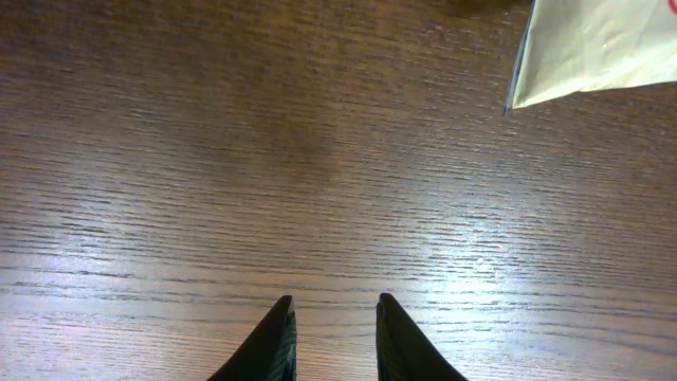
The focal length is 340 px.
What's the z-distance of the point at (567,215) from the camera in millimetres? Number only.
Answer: 121
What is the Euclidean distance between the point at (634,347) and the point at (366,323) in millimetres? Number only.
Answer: 125
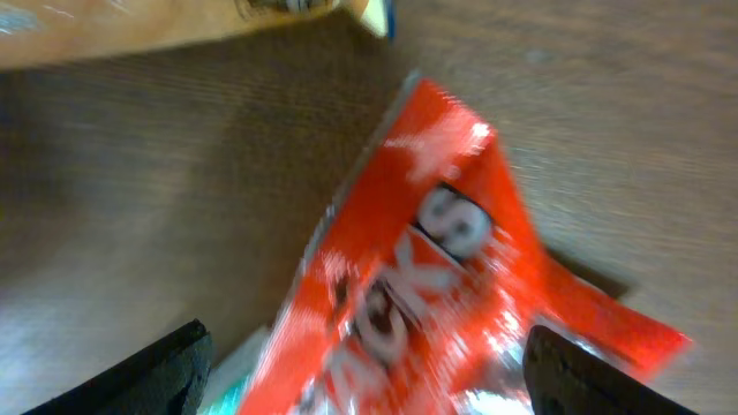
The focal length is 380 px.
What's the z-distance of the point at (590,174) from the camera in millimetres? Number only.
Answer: 144
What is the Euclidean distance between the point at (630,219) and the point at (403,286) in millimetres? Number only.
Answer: 111
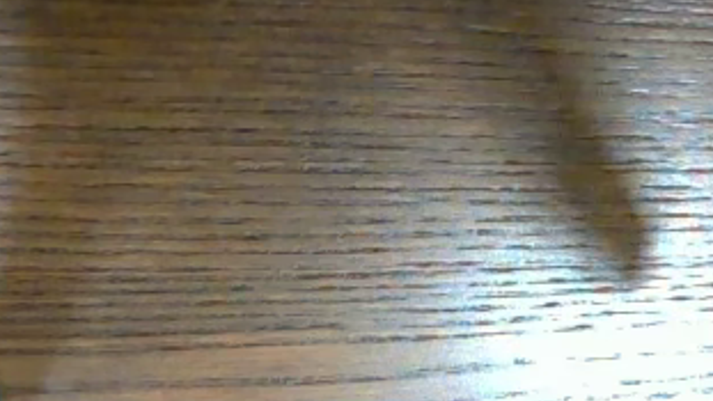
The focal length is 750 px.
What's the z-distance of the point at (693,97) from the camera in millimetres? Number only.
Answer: 89
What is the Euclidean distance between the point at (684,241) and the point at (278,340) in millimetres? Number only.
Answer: 57
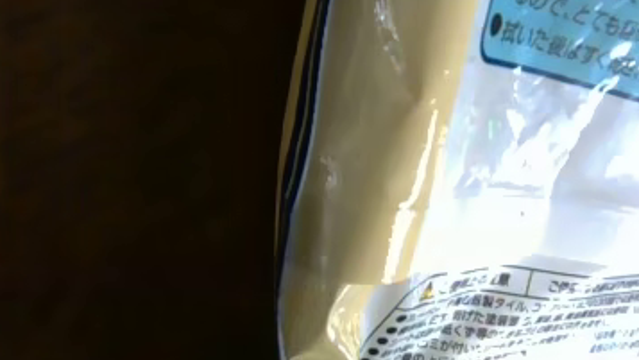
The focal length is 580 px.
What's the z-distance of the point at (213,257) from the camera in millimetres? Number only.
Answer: 84
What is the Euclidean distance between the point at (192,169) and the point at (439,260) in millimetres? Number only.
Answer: 45
